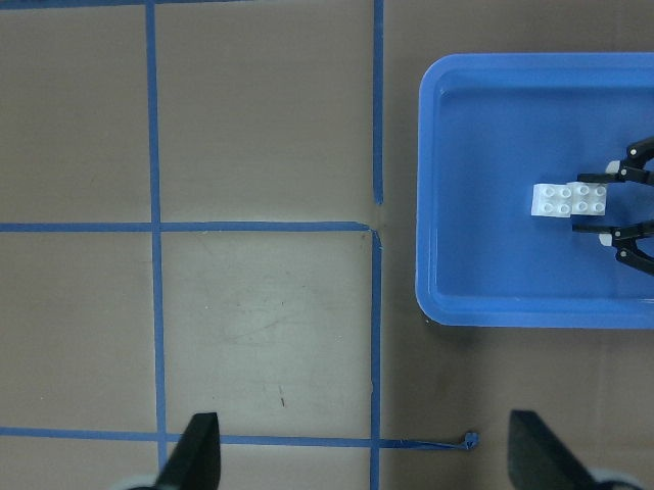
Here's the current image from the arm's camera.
the blocks depth (from camera) (centimeters) ... 47
the blocks width (real) (centimeters) ... 3
camera range to the tray (centimeters) ... 47
